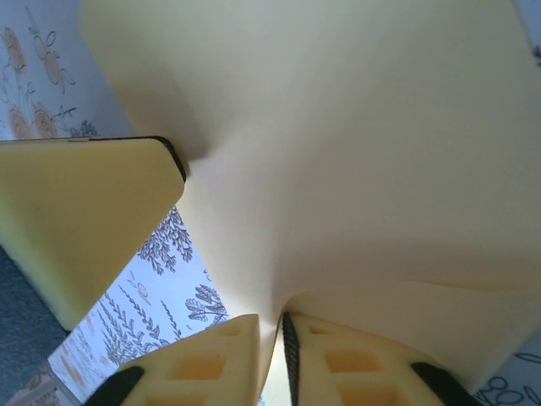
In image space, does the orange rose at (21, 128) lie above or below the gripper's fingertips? Above
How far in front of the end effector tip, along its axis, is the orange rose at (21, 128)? 4.7 in
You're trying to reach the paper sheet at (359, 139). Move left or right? Right
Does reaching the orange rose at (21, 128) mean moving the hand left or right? Left
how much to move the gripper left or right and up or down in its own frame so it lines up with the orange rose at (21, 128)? Left 5.7 in and up 1.2 in
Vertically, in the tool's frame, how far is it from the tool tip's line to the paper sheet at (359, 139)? Up 2.2 in
